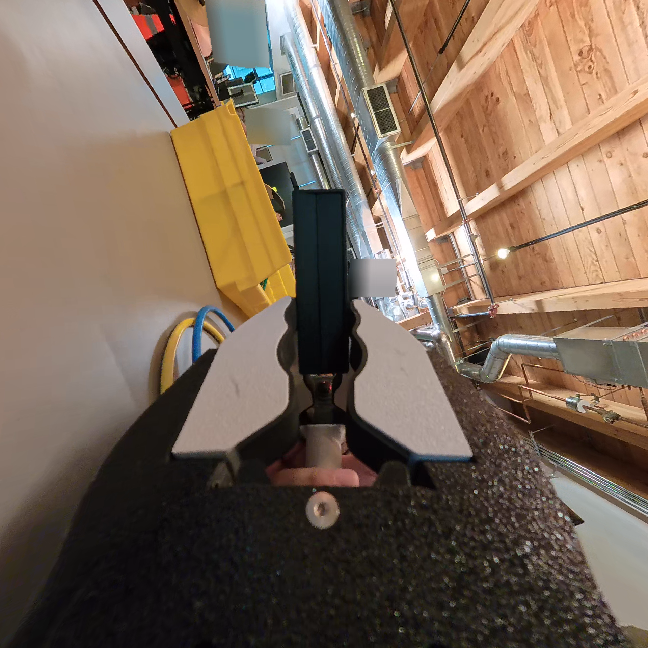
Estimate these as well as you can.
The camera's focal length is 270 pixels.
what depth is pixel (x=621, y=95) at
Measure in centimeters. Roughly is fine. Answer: 164 cm
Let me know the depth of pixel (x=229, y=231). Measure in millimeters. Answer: 357 mm
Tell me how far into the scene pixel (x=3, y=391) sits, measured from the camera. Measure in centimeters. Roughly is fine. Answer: 8 cm
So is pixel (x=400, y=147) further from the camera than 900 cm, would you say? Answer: nope
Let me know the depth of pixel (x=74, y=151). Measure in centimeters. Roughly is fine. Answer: 15 cm
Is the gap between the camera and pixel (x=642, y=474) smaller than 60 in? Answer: nope
